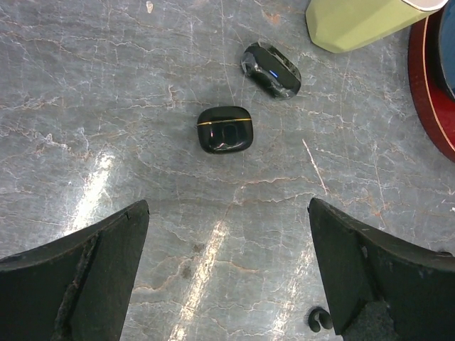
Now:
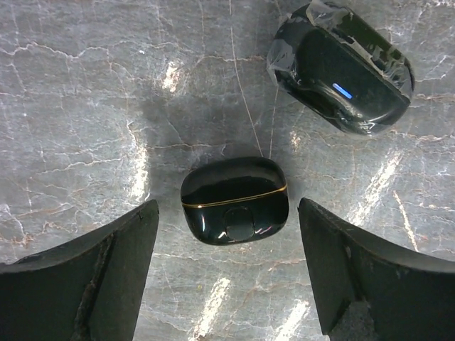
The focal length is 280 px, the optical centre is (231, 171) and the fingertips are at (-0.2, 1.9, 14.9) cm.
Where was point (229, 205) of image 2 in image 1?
[225, 123]
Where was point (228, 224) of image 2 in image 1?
[225, 134]
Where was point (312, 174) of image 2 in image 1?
[262, 125]
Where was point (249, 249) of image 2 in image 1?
[230, 171]
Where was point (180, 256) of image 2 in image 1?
[188, 174]
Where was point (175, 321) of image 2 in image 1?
[178, 231]
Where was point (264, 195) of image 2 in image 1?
[242, 120]
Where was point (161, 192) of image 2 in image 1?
[182, 128]
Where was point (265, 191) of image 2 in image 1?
[243, 118]
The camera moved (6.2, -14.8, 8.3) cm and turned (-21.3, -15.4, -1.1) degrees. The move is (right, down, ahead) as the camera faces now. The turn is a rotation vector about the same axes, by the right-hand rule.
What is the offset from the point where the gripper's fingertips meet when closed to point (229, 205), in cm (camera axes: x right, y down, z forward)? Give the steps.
Match in image 1: (225, 123)
Lens distortion: small
Without the rotation = (225, 123) rotated by (21.3, 15.4, 1.1) degrees = (310, -1)
Disparity in y = -1 - 205 = -206 px
Pixels from centre = -1 - 171 = -172 px
Depth = (focal length * move down - pixels from centre * move ahead) / disparity = (280 * (-14.8) - (-172) * 8.3) / (-206) = (-4144 - (-1427.6)) / (-206) = -2716.4 / (-206) = 13.2 cm
Right of the camera = (x - centre x) * depth / focal length = (229 - 231) * 13.2 / 280 = -0.1 cm
Down from the camera = (y - centre y) * depth / focal length = (205 - 171) * 13.2 / 280 = 1.6 cm
Offset = (right, down, depth) - fingertips = (-0.1, 1.6, 13.2) - (-0.2, 1.9, 14.9) = (0.1, -0.3, -1.7) cm
Between the fingers? maybe
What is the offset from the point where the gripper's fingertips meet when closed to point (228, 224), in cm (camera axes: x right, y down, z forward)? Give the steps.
Match in image 1: (225, 134)
Lens distortion: small
Without the rotation = (225, 134) rotated by (21.3, 15.4, 1.1) degrees = (309, 13)
Disparity in y = 13 - 224 = -211 px
Pixels from centre = 13 - 171 = -158 px
Depth = (focal length * move down - pixels from centre * move ahead) / disparity = (280 * (-14.8) - (-158) * 8.3) / (-211) = (-4144 - (-1311.4)) / (-211) = -2832.6 / (-211) = 13.4 cm
Right of the camera = (x - centre x) * depth / focal length = (228 - 231) * 13.4 / 280 = -0.1 cm
Down from the camera = (y - centre y) * depth / focal length = (224 - 171) * 13.4 / 280 = 2.5 cm
Offset = (right, down, depth) - fingertips = (-0.1, 2.5, 13.4) - (-0.2, 1.9, 14.9) = (0.1, 0.6, -1.5) cm
Between the fingers? yes
